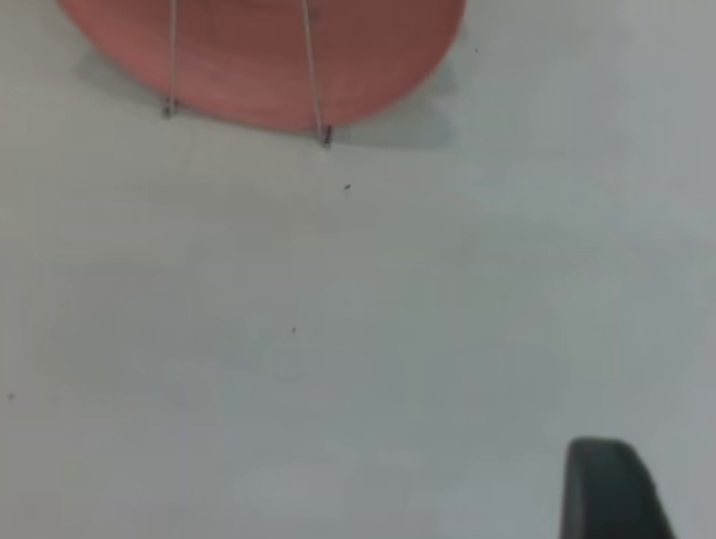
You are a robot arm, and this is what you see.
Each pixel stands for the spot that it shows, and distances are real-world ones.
The distance separating pixel (315, 101) and pixel (409, 22) is roughly 0.066 m.
From the lens, pixel (573, 155) is about 0.540 m away.
Along the camera's viewing axis, pixel (662, 363) is 0.482 m out.
The vector from pixel (573, 155) to pixel (662, 363) has a length of 0.125 m.
Pixel (28, 215) and pixel (349, 81) are 0.173 m apart.
